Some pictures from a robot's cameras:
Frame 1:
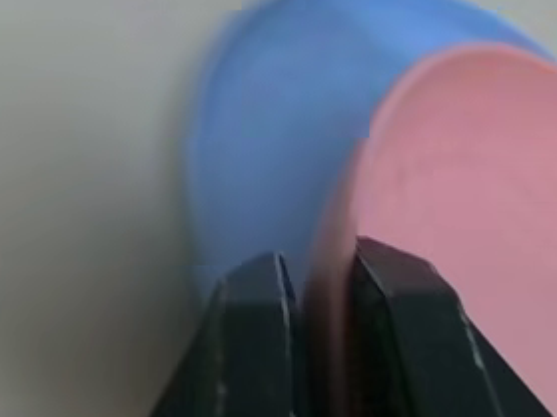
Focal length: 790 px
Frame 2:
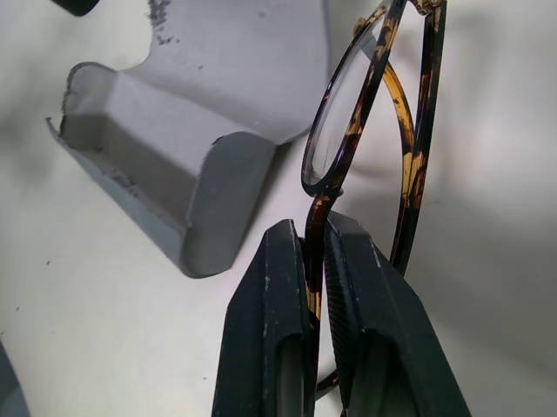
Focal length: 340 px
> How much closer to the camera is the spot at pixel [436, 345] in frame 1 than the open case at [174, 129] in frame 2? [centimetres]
12 centimeters
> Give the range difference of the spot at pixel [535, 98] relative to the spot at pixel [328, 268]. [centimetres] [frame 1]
10 centimeters
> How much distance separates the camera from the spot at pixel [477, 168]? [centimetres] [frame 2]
10 centimeters
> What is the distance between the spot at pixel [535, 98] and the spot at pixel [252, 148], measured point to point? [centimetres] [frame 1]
7 centimeters
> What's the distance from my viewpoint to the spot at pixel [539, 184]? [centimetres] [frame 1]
19 centimeters
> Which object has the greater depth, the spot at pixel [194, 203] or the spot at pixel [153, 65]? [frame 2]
the spot at pixel [153, 65]
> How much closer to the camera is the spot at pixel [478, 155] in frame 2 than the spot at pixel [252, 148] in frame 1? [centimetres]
10 centimeters
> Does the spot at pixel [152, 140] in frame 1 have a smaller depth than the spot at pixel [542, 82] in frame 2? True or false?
false
